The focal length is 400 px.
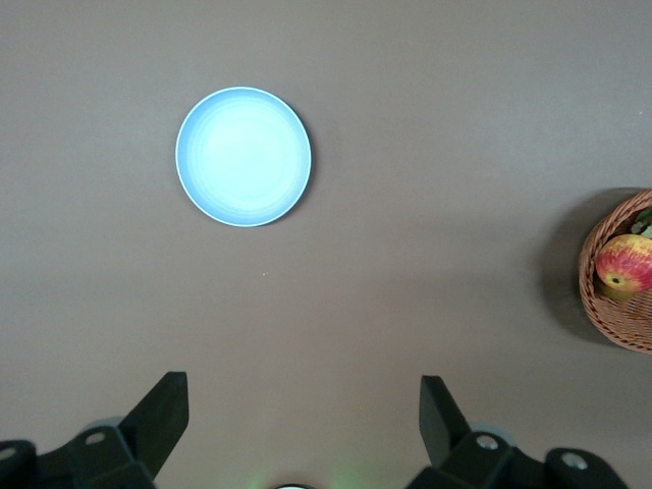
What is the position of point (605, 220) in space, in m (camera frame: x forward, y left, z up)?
(0.536, -0.379, 0.039)

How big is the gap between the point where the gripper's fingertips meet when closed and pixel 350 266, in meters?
0.46

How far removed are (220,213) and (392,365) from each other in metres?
0.37

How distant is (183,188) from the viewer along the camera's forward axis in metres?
0.61

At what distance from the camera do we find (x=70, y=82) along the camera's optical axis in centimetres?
58.3

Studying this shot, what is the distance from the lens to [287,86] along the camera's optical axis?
574 mm

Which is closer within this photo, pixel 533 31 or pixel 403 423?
pixel 533 31

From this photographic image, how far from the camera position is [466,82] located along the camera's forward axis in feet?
1.85

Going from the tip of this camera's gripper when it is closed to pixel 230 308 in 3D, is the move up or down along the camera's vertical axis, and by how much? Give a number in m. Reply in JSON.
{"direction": "down", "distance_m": 0.034}

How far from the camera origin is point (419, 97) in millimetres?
571

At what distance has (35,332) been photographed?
2.168 ft

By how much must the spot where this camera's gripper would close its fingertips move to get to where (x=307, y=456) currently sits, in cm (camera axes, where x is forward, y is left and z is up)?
(52.2, 2.8, -30.1)

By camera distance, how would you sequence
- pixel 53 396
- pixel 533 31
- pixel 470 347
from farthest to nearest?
1. pixel 53 396
2. pixel 470 347
3. pixel 533 31

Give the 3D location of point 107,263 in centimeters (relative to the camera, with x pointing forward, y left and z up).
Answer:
(63.4, 35.8, -2.3)

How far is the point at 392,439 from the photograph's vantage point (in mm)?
674

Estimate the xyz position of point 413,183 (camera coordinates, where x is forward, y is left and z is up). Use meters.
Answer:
(0.594, -0.126, 0.098)

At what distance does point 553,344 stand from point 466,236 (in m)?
0.23

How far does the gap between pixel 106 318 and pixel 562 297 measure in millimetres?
741

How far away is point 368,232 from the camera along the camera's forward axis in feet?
2.00

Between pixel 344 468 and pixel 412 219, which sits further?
pixel 344 468

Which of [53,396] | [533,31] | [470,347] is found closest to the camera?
[533,31]

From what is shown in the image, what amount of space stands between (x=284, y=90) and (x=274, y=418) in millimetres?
532

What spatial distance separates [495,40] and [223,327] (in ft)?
1.96

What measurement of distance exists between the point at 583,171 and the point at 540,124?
0.10m

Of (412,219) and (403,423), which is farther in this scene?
(403,423)

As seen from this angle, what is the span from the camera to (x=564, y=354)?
63.6 cm

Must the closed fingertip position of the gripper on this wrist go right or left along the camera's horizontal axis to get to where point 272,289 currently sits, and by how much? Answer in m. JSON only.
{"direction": "left", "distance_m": 0.080}
